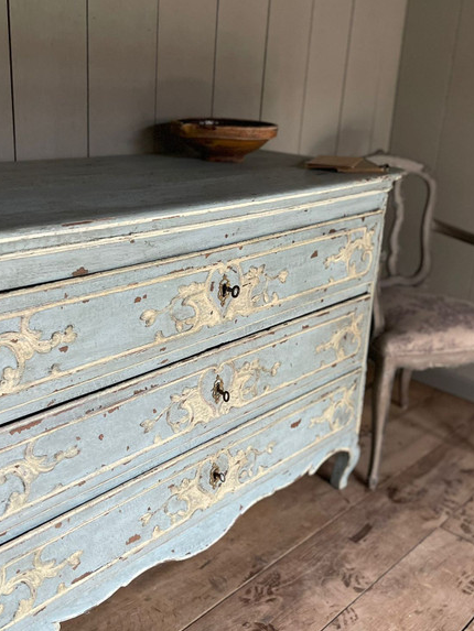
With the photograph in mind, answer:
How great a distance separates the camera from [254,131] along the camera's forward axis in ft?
5.61

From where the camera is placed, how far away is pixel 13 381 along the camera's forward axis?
3.64 ft

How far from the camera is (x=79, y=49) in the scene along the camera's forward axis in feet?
5.60

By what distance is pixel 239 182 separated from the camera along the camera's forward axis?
1.53 m

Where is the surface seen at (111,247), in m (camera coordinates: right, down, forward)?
(-0.22, -0.12, 1.17)

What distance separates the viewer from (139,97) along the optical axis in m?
1.87

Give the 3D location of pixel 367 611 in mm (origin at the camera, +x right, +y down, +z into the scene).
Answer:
(321, 730, 1667)

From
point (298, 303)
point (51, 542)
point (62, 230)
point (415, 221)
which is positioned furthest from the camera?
point (415, 221)

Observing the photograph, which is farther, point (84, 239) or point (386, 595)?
point (386, 595)

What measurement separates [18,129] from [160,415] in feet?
2.66

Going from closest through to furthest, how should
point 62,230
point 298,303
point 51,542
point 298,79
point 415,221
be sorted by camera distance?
point 62,230
point 51,542
point 298,303
point 298,79
point 415,221

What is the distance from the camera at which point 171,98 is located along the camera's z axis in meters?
1.95

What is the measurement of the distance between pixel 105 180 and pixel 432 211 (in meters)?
1.46

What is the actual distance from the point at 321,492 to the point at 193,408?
0.84 metres

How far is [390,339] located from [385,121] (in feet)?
3.68

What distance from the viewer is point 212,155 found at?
179 centimetres

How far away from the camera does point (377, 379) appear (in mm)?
2086

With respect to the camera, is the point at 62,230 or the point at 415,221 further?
the point at 415,221

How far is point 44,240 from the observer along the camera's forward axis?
1.07 metres

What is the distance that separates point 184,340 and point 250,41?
3.87 ft

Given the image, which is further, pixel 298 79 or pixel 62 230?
pixel 298 79

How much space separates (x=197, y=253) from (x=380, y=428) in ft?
3.43

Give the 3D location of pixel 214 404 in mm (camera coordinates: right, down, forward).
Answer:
(-50, 198, 1498)
